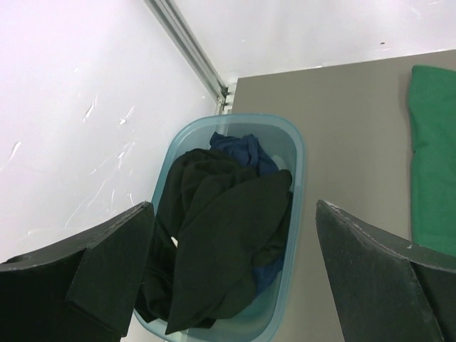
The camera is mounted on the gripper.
For someone standing behind the camera and looking the same way, is the green cloth at (432, 85) to their right or left? Return JSON. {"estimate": "right"}
Which way does the green cloth at (432, 85) travel if it's shoved inward, toward the photo's middle, left or right? Return JSON. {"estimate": "left"}
